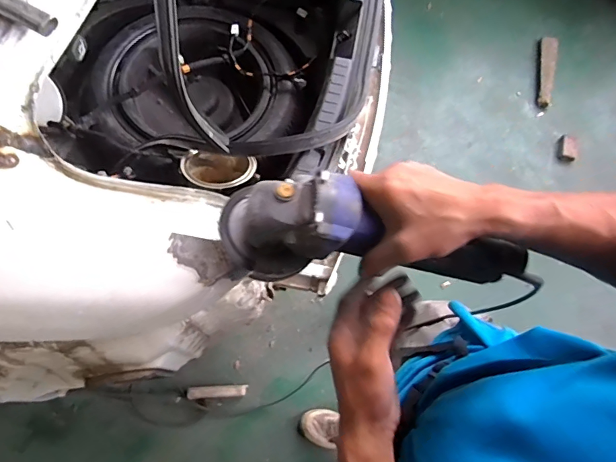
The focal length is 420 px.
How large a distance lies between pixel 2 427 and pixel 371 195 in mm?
1570

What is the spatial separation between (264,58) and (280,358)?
3.044 ft

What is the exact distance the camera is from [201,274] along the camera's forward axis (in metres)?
0.438

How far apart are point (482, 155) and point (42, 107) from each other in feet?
4.815

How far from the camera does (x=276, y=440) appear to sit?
51.99 inches

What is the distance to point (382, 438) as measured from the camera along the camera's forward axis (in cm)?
36.4

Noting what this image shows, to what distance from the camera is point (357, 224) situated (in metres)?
0.362

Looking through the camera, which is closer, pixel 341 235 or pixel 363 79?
pixel 341 235

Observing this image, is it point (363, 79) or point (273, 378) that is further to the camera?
point (273, 378)

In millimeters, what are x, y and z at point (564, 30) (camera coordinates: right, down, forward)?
(1303, -1017, 2168)

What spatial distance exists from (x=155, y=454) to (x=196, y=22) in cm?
127.7

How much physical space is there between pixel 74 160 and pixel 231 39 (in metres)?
0.536

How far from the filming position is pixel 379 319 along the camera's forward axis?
14.03 inches

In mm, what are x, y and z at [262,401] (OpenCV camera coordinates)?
(-145, 544, 1340)

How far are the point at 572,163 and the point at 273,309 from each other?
131.2 cm

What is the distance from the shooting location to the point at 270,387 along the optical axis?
136.5 cm

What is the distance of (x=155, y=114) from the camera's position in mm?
1162

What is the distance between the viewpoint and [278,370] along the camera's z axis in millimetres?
1389

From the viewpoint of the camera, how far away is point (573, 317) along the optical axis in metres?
1.202

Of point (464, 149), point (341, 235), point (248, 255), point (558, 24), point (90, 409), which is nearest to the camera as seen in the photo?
point (341, 235)

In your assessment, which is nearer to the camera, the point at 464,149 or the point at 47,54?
the point at 47,54

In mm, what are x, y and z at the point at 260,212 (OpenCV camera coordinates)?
(-42, -16, 373)

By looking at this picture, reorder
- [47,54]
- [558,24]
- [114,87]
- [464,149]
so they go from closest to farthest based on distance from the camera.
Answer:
1. [47,54]
2. [114,87]
3. [464,149]
4. [558,24]
